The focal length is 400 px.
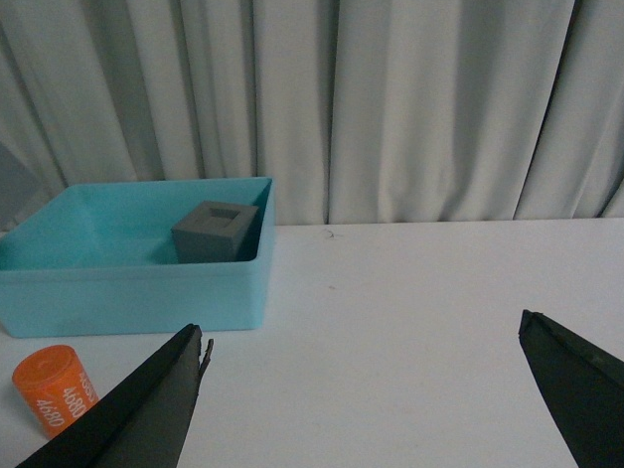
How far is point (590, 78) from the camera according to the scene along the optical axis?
55.0 centimetres

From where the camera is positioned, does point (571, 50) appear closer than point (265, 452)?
No

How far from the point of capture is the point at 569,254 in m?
0.598

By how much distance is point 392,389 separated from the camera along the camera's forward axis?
39.9 centimetres

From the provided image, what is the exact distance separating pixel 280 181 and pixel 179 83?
0.205 meters

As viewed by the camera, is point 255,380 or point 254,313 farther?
point 254,313

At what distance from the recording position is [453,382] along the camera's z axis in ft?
1.324

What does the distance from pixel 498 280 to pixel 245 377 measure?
14.42 inches

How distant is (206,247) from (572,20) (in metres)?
0.574

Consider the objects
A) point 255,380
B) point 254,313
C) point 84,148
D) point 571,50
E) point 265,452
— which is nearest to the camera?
point 265,452

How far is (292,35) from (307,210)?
27.5 centimetres

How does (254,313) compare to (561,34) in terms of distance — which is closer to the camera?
(254,313)

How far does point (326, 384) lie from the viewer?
0.406 meters

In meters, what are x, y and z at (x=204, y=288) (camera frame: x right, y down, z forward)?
(-0.117, 0.059, 0.430)

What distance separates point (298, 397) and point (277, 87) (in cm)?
40.5

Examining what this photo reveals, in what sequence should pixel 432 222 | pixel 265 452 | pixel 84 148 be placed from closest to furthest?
pixel 265 452
pixel 84 148
pixel 432 222

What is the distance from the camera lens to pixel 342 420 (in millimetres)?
369

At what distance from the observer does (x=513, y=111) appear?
0.584m

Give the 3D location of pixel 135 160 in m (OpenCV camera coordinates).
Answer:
(-0.284, -0.119, 0.638)

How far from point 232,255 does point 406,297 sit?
9.27 inches

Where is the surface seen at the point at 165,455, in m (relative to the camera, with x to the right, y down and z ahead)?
(-0.030, 0.045, 0.080)

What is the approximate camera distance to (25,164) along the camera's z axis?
63.8cm

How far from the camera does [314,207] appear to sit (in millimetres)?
680
